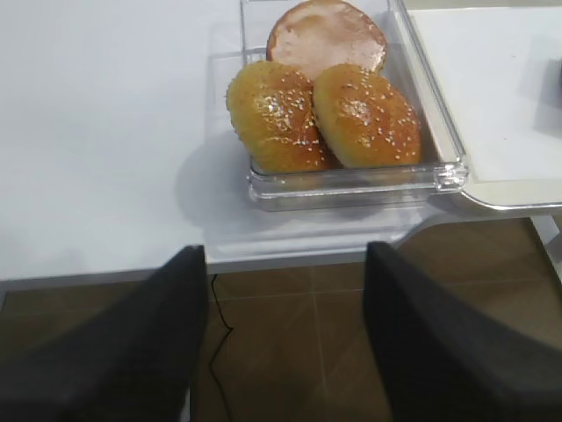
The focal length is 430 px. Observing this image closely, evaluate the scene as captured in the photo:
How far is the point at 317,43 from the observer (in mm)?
340

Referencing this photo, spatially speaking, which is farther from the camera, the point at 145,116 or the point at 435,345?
the point at 145,116

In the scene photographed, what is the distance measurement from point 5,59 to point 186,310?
0.393m

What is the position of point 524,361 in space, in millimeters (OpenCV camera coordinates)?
(35, 24, 62)

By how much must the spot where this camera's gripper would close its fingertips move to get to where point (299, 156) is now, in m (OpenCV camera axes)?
(0.010, -0.049, 0.141)

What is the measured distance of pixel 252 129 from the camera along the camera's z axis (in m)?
0.253

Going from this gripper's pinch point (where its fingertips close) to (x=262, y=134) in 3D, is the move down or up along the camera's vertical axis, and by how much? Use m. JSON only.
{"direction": "up", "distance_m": 0.061}

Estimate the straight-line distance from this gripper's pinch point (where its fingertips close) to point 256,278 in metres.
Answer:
1.041

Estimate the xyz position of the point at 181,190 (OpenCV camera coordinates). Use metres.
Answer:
(-0.072, 0.000, 0.308)

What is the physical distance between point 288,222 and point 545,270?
112.7 cm

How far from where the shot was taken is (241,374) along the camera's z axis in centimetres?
100.7

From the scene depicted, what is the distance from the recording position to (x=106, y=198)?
0.304m

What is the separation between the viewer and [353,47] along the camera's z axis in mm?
342

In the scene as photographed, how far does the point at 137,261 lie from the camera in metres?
0.277

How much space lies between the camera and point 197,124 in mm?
343

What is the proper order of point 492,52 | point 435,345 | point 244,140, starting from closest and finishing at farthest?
1. point 435,345
2. point 244,140
3. point 492,52

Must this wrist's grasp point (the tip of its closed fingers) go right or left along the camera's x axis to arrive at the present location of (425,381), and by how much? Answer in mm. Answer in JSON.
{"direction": "right", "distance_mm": 24}

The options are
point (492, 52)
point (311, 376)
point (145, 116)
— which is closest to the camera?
point (145, 116)

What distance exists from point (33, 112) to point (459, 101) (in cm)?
34.8

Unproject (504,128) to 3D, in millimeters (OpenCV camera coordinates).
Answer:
(175, -49, 342)

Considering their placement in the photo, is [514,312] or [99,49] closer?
[99,49]

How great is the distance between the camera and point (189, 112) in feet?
1.148

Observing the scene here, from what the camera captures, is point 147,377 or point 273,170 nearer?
point 147,377

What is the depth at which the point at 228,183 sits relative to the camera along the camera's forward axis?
31.1 centimetres

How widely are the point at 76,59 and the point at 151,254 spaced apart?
8.46 inches

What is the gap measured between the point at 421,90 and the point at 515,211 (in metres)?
0.115

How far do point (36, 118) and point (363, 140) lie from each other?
26.1 cm
